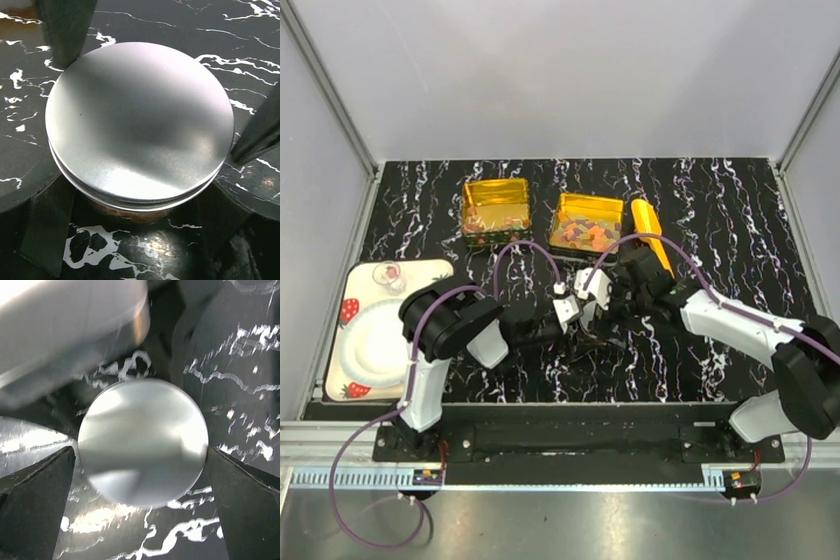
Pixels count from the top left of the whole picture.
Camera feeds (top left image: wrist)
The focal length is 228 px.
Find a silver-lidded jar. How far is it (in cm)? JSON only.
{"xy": [134, 146], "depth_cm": 9.0}
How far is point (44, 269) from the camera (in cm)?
8.6
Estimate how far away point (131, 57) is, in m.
0.111
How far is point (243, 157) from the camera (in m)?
0.092
